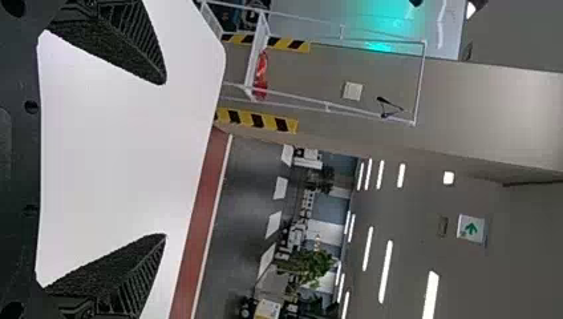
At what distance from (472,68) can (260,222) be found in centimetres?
471.2

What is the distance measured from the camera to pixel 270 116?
2172 millimetres

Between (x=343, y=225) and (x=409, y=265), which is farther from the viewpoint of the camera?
(x=343, y=225)

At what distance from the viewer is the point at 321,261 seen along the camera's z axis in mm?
9251

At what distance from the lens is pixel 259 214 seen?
224.01 inches

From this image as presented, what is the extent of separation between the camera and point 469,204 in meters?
3.187

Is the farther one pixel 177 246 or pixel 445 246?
pixel 445 246

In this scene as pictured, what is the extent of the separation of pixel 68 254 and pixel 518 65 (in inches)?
141.82

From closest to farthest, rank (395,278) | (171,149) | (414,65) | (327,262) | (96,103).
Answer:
(96,103) < (171,149) < (414,65) < (395,278) < (327,262)

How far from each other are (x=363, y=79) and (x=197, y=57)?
178.6 cm

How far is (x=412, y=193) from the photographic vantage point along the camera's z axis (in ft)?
17.466

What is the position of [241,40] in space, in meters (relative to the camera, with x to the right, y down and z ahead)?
(-0.323, -0.935, 2.278)

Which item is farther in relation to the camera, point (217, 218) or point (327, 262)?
point (327, 262)

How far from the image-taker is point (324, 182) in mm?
14212

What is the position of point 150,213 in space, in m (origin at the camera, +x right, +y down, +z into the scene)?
(-0.220, 0.092, 0.481)

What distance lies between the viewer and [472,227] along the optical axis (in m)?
2.712

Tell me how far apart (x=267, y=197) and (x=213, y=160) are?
332.5cm

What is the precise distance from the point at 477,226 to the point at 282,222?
6719mm

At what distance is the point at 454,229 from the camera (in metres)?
3.406

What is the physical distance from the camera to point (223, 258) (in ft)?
13.020

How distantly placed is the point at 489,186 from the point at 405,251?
2610 mm

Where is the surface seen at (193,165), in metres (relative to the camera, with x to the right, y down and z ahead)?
(-0.183, 0.015, 0.594)

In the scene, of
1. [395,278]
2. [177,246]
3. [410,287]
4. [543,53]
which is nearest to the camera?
[177,246]
